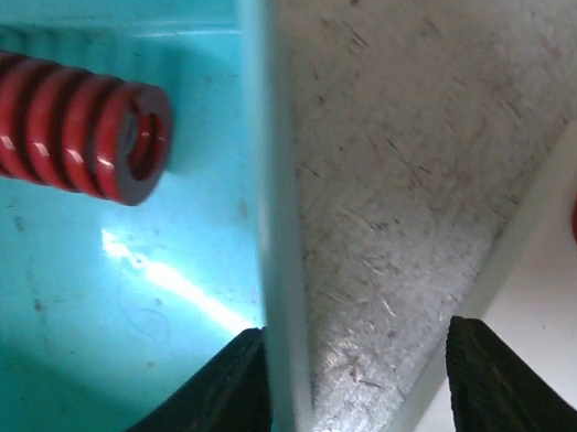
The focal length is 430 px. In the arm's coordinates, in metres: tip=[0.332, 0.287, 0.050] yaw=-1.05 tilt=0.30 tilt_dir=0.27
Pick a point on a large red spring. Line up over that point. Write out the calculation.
Large red spring: at (84, 131)
Spot straight below the gripper: (346, 282)
Gap right in the image ~ -0.055 m
Gap up in the image ~ 0.047 m
Image right, in the arm's axes = (cos(yaw), sin(yaw)) = (cos(-1.05), sin(-1.05)) = (0.498, -0.867)
Image up, in the arm's axes = (-sin(yaw), cos(yaw)) = (0.867, 0.498)
Move = gap right * image right + gap up * image up = -0.055 * (0.498, -0.867) + 0.047 * (0.867, 0.498) = (0.013, 0.071) m
Goal = tip + move = (0.332, 0.287) + (0.013, 0.071) = (0.345, 0.358) m
Distance to move = sqrt(0.013**2 + 0.071**2) = 0.072 m
Lined up before the move (within 0.02 m)? 0.072 >= 0.02, so no
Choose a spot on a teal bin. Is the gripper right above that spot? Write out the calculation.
Teal bin: at (121, 297)
Spot straight below the gripper: (346, 282)
Gap right in the image ~ -0.067 m
Gap up in the image ~ -0.002 m
Image right, in the arm's axes = (cos(yaw), sin(yaw)) = (cos(-1.05), sin(-1.05)) = (0.498, -0.867)
Image up, in the arm's axes = (-sin(yaw), cos(yaw)) = (0.867, 0.498)
Move = gap right * image right + gap up * image up = -0.067 * (0.498, -0.867) + (-0.002) * (0.867, 0.498) = (-0.035, 0.057) m
Goal = tip + move = (0.332, 0.287) + (-0.035, 0.057) = (0.297, 0.344) m
Distance to move = sqrt((-0.035)**2 + 0.057**2) = 0.067 m
Lined up (within 0.02 m)? 0.067 >= 0.02, so no
